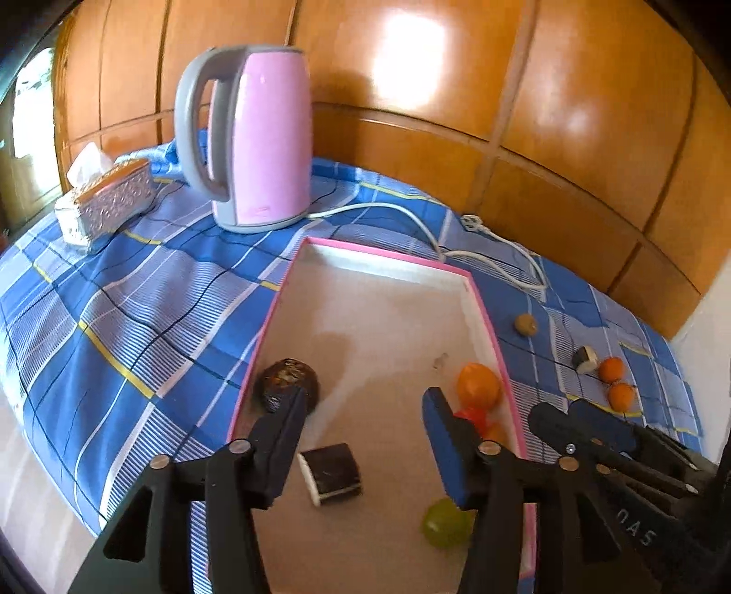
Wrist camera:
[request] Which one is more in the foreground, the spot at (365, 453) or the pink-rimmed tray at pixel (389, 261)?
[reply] the spot at (365, 453)
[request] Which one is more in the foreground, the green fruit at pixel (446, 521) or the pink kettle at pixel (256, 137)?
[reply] the green fruit
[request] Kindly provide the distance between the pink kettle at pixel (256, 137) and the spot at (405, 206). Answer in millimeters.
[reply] roughly 274mm
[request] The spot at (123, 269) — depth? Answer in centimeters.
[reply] roughly 25.2cm
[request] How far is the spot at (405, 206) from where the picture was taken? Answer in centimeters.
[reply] roughly 44.5cm
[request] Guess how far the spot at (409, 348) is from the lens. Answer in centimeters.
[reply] roughly 24.0cm
